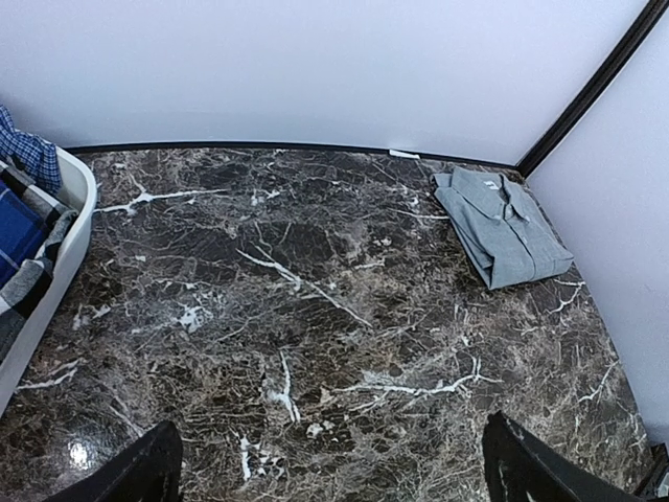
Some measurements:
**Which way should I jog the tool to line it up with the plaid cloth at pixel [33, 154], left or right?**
left

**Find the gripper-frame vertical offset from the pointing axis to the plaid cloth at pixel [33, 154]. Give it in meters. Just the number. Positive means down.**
-0.068

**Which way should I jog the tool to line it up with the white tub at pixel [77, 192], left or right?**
left

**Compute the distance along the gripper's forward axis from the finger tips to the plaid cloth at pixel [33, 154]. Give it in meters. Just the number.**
0.218

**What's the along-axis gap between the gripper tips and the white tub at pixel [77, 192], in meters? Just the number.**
0.235

